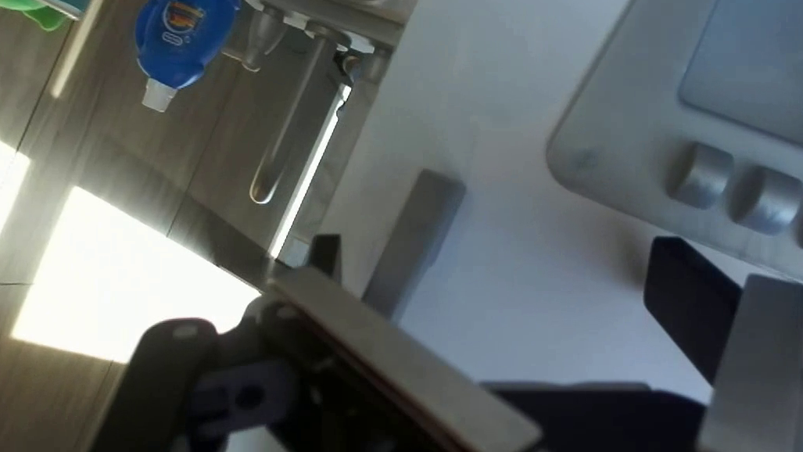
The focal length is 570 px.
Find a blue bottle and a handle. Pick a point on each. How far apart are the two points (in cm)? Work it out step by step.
Blue bottle: pixel (186, 23), depth ≈ 49.6 cm
Handle: pixel (417, 242), depth ≈ 15.1 cm
Gap across the image ≈ 23.5 cm
Depth gap = 49.6 - 15.1 = 34.5 cm
Total distance = √(gap across the image² + depth gap²) = √(23.5² + 34.5²) = 41.7 cm
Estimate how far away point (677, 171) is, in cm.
15.7
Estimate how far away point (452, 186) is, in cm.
15.8
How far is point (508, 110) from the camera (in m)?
0.163
